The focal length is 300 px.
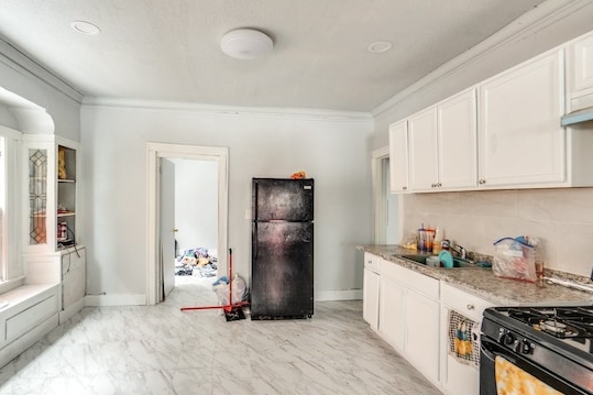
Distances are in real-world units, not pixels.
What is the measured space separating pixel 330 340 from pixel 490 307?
1737mm

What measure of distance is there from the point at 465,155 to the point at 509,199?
44cm

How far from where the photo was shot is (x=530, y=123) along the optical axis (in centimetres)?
171

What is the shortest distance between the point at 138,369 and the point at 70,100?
2.96 metres

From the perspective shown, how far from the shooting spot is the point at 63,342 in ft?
8.88

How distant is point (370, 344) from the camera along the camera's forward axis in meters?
2.88

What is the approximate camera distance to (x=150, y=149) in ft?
12.1

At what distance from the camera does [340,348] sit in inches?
110

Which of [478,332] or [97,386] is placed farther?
[97,386]

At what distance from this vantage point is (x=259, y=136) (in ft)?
13.1

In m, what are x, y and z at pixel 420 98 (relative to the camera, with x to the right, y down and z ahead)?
(1.28, -1.03, 3.19)

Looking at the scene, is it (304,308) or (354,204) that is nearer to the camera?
(304,308)

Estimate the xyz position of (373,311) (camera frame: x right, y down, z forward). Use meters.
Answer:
(0.75, 1.12, 2.99)

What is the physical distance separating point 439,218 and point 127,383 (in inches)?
116

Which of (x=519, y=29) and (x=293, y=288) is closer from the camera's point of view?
(x=519, y=29)

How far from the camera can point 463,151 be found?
7.19 feet

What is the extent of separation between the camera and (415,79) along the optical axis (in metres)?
3.09

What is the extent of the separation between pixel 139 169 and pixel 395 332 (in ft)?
11.1

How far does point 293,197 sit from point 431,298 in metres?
1.78

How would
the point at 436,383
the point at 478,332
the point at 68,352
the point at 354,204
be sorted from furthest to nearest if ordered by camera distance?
the point at 354,204 > the point at 68,352 > the point at 436,383 > the point at 478,332

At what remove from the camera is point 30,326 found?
2.60 meters

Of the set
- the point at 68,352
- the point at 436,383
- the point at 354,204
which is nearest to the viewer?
the point at 436,383

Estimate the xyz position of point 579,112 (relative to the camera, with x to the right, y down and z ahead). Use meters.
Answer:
(1.32, -0.40, 1.47)
